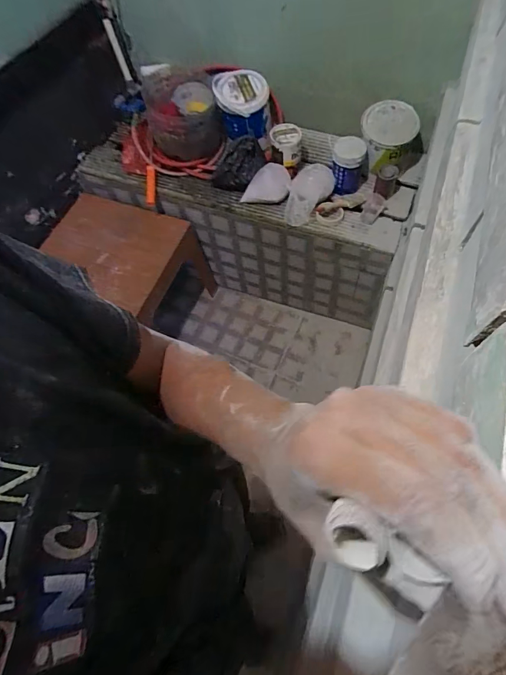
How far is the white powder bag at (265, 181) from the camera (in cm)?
132.0
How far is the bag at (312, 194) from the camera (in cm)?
130.9
